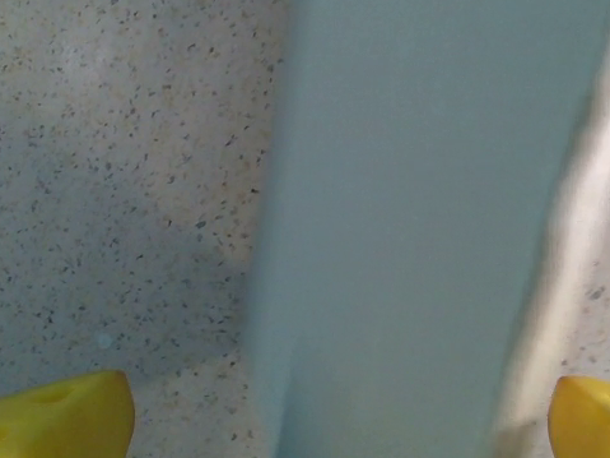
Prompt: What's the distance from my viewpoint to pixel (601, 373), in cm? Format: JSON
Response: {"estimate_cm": 18.0}

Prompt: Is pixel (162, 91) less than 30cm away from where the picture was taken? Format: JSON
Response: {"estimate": true}

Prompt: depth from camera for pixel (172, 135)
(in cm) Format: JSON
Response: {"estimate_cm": 23.6}

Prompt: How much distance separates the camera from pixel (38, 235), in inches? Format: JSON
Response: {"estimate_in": 10.0}

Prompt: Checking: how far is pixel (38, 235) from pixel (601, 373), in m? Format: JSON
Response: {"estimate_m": 0.260}

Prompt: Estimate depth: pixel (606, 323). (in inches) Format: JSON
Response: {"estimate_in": 7.1}

